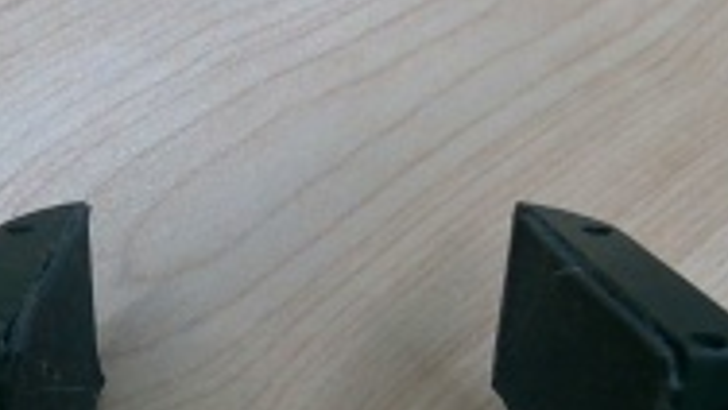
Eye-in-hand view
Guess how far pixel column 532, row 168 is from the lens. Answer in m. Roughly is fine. 0.13
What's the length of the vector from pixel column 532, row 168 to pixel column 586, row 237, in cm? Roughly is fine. 4
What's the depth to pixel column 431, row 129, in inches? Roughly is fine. 5
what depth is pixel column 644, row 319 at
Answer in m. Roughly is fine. 0.08
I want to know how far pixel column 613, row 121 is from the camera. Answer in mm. 141
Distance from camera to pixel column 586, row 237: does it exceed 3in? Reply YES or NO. YES
